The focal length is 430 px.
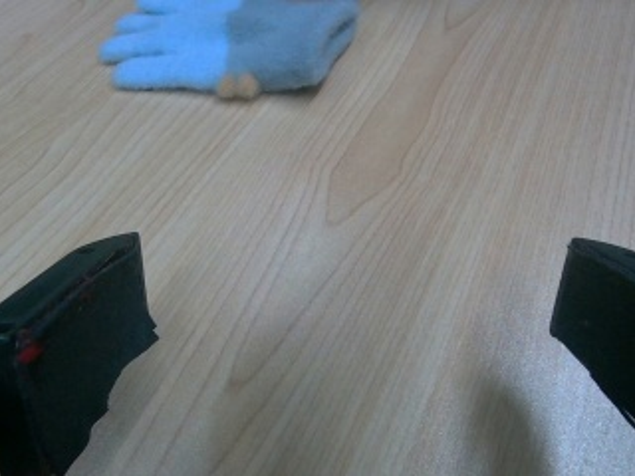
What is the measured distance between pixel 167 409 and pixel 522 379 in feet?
0.30

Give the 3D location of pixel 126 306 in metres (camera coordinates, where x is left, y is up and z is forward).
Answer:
(0.038, -0.014, 0.084)

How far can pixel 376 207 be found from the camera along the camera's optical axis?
0.14m

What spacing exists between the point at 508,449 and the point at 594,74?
0.15m

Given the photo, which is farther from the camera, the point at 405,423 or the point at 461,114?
the point at 461,114

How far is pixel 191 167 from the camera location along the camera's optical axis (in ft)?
0.54

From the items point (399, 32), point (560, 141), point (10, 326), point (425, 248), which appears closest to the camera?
point (10, 326)

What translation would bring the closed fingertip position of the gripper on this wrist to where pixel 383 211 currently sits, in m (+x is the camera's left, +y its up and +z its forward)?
(-0.014, 0.015, 0.031)

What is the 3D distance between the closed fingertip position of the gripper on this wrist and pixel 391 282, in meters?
0.02

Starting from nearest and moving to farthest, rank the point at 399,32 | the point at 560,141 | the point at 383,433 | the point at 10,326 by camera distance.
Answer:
the point at 10,326
the point at 383,433
the point at 560,141
the point at 399,32

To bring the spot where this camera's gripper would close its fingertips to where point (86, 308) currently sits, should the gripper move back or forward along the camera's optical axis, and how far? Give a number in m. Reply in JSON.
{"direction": "back", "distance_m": 0.042}

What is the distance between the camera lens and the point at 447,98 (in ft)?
0.57

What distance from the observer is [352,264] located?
13.2 centimetres

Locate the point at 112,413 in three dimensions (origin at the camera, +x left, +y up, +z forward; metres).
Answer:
(0.054, -0.046, 0.111)

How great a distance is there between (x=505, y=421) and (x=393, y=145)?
0.10m

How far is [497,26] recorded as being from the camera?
20.3 centimetres

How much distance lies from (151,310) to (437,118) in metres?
0.12

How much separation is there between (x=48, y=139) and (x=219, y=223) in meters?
0.10

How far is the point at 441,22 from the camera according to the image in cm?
20.9

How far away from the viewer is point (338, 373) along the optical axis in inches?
4.43

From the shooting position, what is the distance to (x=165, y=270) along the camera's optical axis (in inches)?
5.39

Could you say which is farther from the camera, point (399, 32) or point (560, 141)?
point (399, 32)

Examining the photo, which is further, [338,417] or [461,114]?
[461,114]

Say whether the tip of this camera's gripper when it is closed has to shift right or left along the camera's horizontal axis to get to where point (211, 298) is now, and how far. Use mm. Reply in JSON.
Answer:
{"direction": "left", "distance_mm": 40}

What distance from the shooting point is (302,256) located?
13.5 cm

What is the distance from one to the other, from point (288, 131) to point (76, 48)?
14.5 cm

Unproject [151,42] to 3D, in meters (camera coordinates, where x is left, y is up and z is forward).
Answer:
(0.081, 0.096, 0.207)
